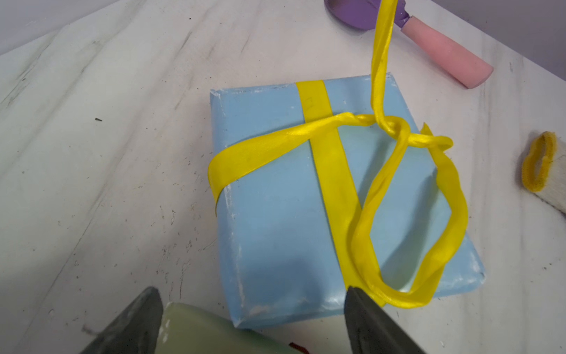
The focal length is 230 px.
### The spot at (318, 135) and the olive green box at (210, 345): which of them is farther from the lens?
The spot at (318, 135)

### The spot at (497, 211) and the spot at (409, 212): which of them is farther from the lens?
The spot at (497, 211)

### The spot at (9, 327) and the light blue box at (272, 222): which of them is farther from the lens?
The spot at (9, 327)

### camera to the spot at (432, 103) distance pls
27.7 cm

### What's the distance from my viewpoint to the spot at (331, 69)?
27.9 cm

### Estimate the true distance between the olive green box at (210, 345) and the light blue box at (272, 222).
6.4 cm

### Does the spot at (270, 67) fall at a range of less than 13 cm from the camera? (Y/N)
N

